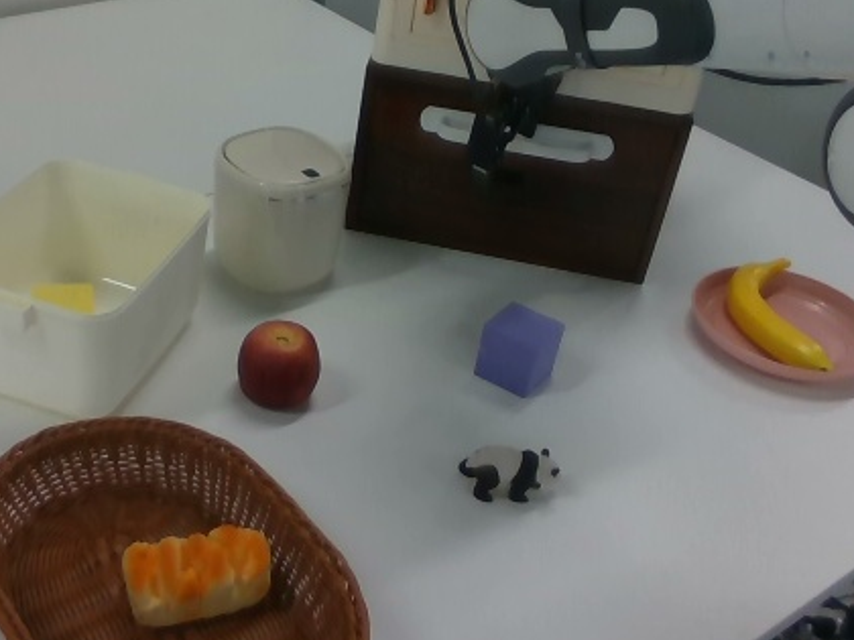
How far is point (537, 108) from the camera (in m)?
1.287
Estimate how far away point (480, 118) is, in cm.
118.5
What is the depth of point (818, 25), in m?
0.762
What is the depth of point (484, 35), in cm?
99.4
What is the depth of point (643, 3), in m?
0.853
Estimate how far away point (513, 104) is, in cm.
119.3
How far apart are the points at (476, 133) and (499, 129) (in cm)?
2.4
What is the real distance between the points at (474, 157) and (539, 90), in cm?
9.1
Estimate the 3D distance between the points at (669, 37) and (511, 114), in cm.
36.0
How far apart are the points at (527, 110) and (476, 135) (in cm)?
5.8
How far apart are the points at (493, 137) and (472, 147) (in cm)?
2.8
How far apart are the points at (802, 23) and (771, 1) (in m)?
0.028
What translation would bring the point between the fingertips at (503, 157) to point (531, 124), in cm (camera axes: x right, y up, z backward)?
3.1, 3.5, -0.8
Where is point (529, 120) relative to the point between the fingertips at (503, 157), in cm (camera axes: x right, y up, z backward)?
2.9, 3.9, -0.6
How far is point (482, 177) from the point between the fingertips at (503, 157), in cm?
5.7
